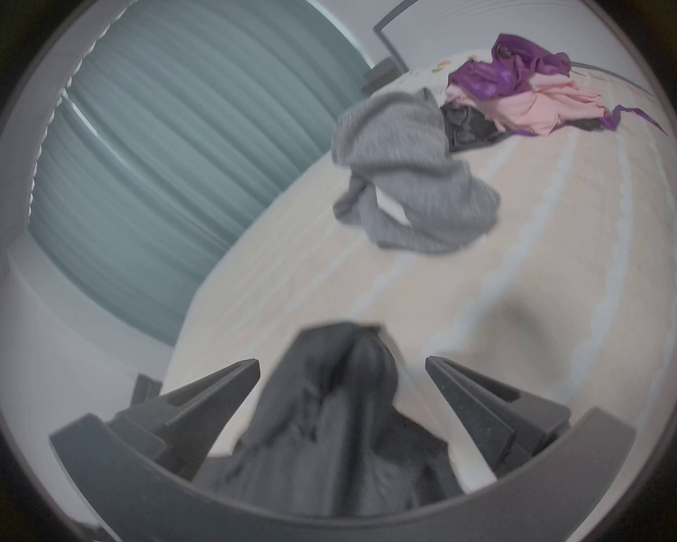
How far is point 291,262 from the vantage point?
0.317 m

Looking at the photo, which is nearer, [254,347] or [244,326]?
[254,347]

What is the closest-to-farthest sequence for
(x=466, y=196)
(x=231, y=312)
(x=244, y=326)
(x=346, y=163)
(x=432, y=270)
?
1. (x=466, y=196)
2. (x=432, y=270)
3. (x=346, y=163)
4. (x=244, y=326)
5. (x=231, y=312)

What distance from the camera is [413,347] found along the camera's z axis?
0.381 ft

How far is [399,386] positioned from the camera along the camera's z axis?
10.5 cm

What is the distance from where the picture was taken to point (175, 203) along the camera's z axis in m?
0.968

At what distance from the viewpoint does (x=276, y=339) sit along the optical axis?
0.712 ft

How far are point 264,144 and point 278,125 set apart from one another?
0.148m

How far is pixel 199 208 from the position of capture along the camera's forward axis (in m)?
1.052

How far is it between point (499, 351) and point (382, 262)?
126 millimetres

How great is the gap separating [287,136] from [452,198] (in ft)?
4.177

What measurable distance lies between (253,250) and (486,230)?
0.593 meters

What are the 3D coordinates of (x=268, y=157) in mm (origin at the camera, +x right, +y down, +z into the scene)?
(-453, -741, 1031)

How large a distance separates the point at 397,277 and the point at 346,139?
16.1cm

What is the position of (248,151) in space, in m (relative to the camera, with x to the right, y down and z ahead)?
(-0.572, -0.768, 0.970)

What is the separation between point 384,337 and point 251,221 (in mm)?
1334

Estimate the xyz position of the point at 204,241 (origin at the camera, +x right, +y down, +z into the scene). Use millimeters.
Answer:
(-1010, -225, 1183)

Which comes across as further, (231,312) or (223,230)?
(223,230)

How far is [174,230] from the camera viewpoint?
1059 millimetres

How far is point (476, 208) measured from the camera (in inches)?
4.17

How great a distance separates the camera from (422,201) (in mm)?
125

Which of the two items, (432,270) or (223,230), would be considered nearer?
(432,270)

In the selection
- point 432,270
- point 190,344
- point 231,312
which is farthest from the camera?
point 190,344
